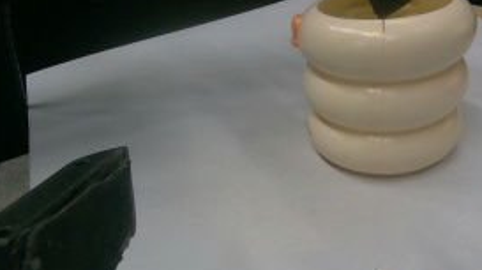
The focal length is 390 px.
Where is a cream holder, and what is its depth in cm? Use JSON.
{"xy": [385, 73], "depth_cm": 20.0}
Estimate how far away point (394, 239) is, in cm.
20.4
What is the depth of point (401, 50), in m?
0.19
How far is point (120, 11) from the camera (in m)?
0.97
